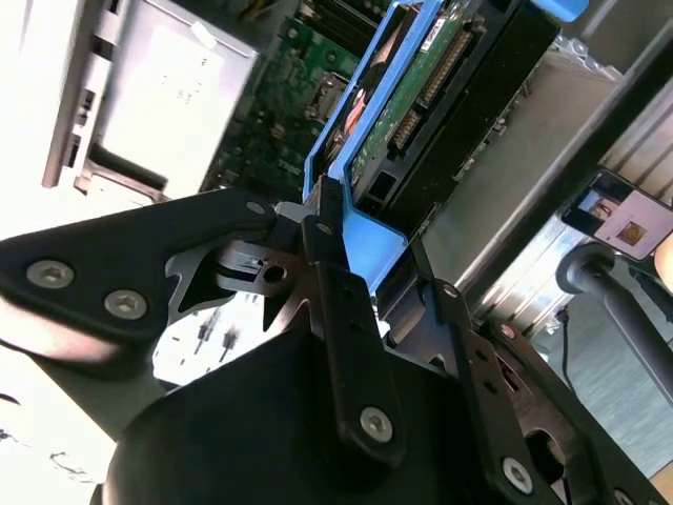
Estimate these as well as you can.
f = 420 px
Who's closer to the camera, the point at (x=620, y=21) or the point at (x=495, y=330)? Reply in plain English.
Looking at the point at (x=620, y=21) and the point at (x=495, y=330), the camera sits closer to the point at (x=495, y=330).
Who's closer to the camera, the point at (x=22, y=217) or the point at (x=457, y=415)? Reply in plain English.
Looking at the point at (x=22, y=217) and the point at (x=457, y=415), the camera sits closer to the point at (x=457, y=415).
Who's closer to the camera, the linkage plates at (x=117, y=274) or the point at (x=417, y=199)? Reply in plain English.
Looking at the linkage plates at (x=117, y=274) and the point at (x=417, y=199), the camera sits closer to the linkage plates at (x=117, y=274).
Who's closer to the camera, the point at (x=22, y=38) or the point at (x=90, y=260)? Reply in plain English.
Looking at the point at (x=22, y=38) and the point at (x=90, y=260), the camera sits closer to the point at (x=90, y=260).
How far apart are the point at (x=620, y=21) and the linkage plates at (x=117, y=274) in real space, point to point? Reply in plain English.
Taking depth into account, the point at (x=620, y=21) and the linkage plates at (x=117, y=274) are 14.0 inches apart.
